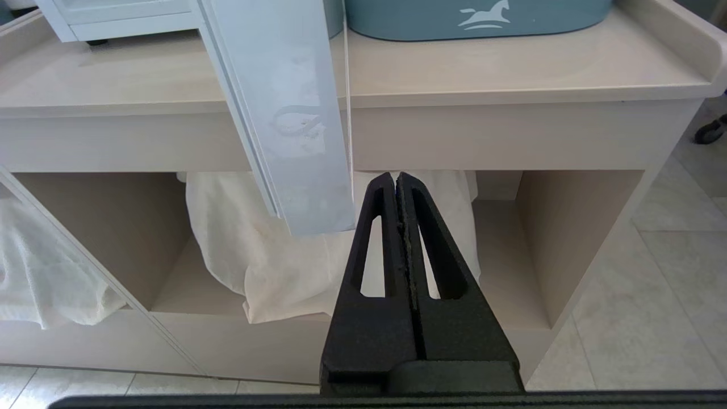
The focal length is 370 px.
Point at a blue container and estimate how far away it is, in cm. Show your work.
Position in the image: (402, 20)
Endpoints: (348, 20), (601, 20)
Size in pixels = 601 - 348 = 253 px
Actual size ~ 30.0 cm
Distance from the camera = focal length * actual size / size in pixels = 370 * 30.0 / 253 = 43.9 cm
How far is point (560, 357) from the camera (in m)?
1.04
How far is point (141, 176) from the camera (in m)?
0.76
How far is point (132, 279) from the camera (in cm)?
73.5
